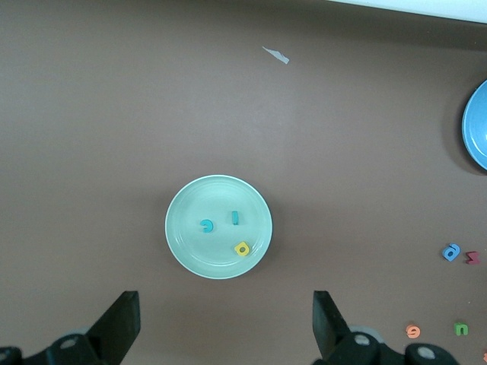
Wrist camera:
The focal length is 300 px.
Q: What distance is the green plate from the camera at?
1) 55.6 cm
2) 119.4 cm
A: 1
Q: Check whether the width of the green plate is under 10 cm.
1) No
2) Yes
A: 1
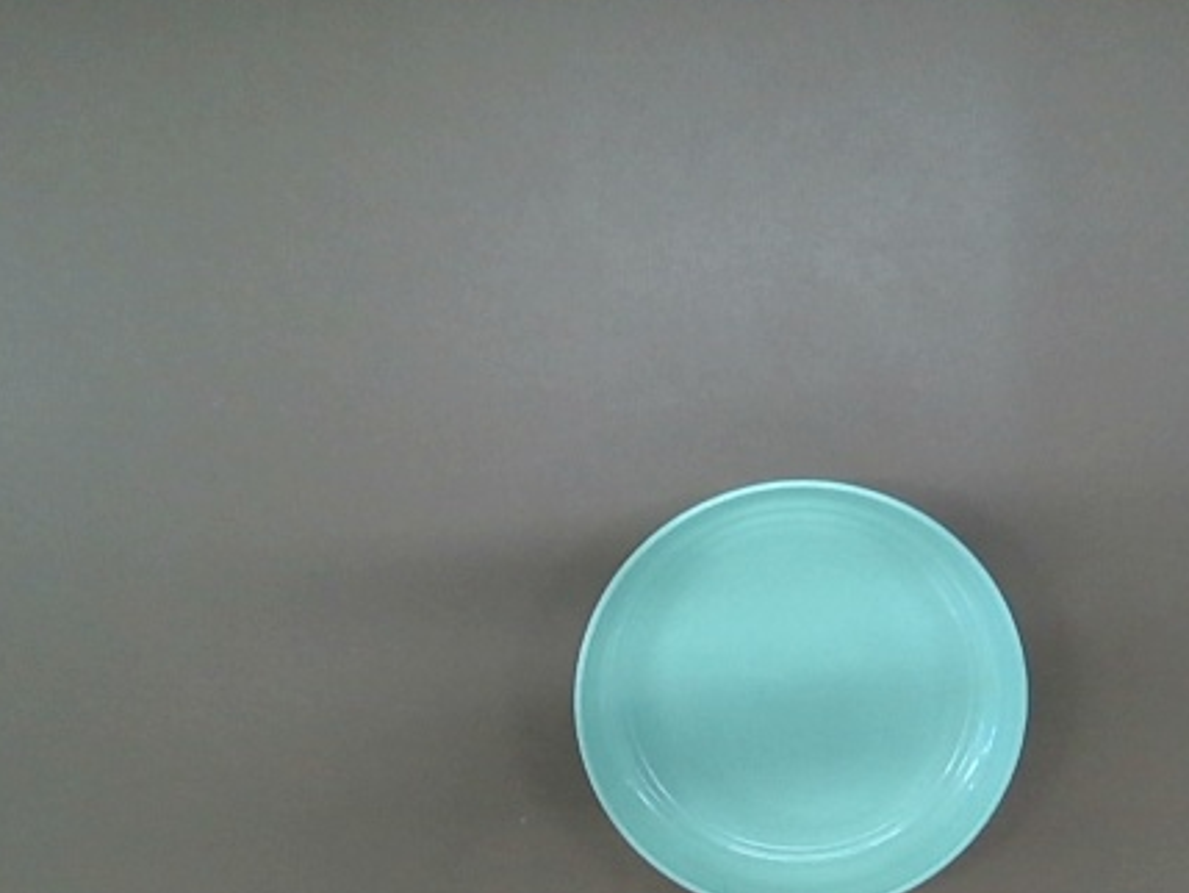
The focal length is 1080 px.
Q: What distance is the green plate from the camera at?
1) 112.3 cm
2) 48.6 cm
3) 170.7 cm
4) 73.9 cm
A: 2
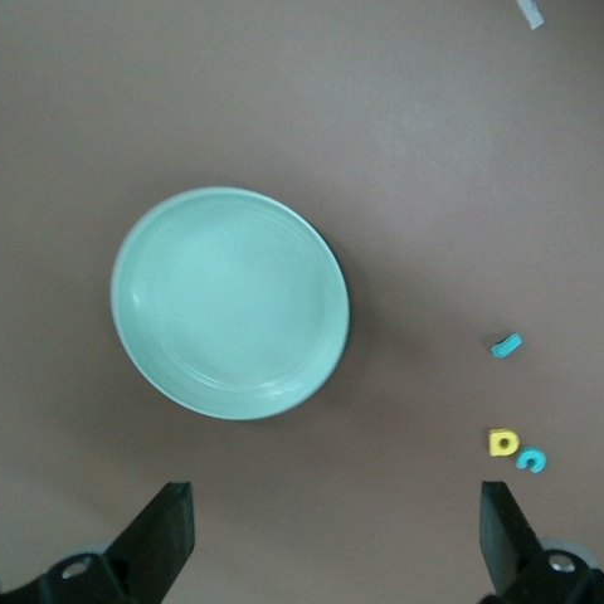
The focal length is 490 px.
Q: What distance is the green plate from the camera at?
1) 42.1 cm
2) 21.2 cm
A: 1
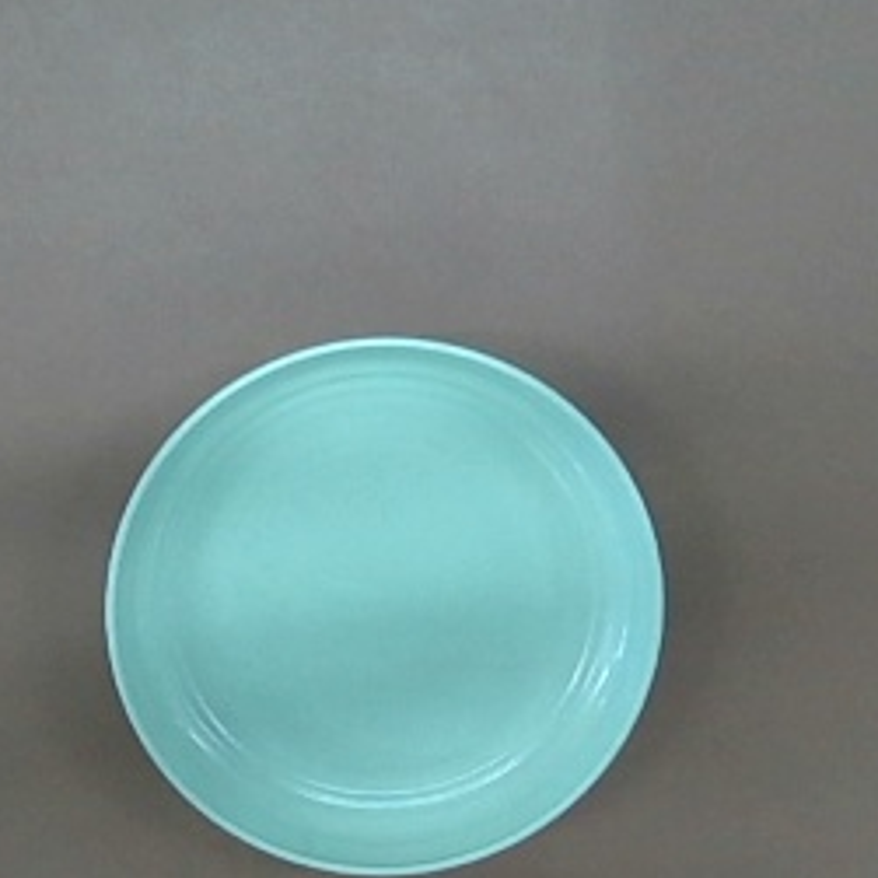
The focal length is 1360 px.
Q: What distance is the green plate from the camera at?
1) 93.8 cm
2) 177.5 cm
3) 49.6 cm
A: 3
